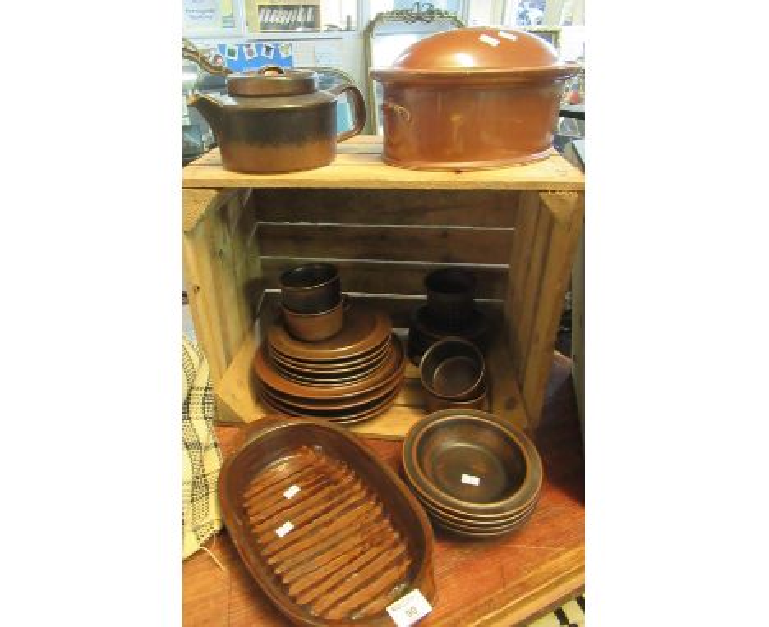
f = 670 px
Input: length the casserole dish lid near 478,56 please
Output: 25.7 centimetres
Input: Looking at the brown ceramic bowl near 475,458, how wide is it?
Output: 20.2 centimetres
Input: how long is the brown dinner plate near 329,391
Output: 23.3 centimetres
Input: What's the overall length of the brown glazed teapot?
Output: 22.7 centimetres
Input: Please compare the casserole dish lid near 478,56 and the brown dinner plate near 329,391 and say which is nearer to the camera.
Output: The casserole dish lid
